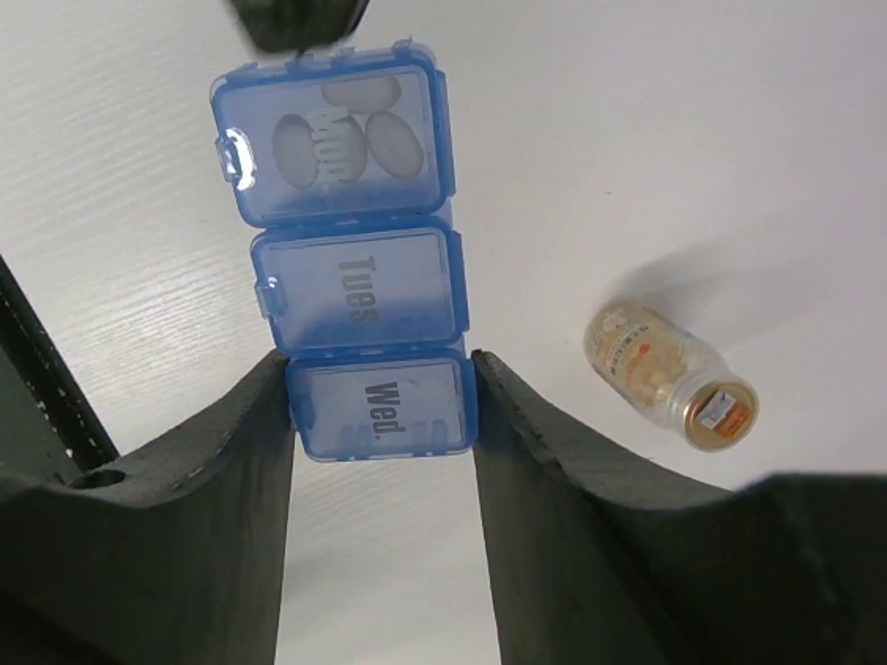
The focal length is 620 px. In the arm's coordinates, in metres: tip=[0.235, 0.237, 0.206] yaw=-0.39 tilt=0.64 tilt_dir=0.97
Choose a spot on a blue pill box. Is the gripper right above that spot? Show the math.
Blue pill box: at (353, 290)
Where the gripper would land: (385, 360)
Gap right in the picture ≈ -0.009 m
Gap up in the picture ≈ 0.024 m
Picture right, in the arm's axes = (cos(yaw), sin(yaw)) = (cos(-0.39), sin(-0.39)) = (0.925, -0.380)
Picture up, in the arm's axes = (-sin(yaw), cos(yaw)) = (0.380, 0.925)
Move = gap right × picture right + gap up × picture up = -0.009 × (0.925, -0.380) + 0.024 × (0.380, 0.925) = (0.001, 0.026) m
Target = tip + move = (0.235, 0.237) + (0.001, 0.026) = (0.236, 0.263) m
Distance to move = √(0.001² + 0.026²) = 0.026 m
Lined up (within 0.02 m)? 0.026 ≥ 0.02, so no
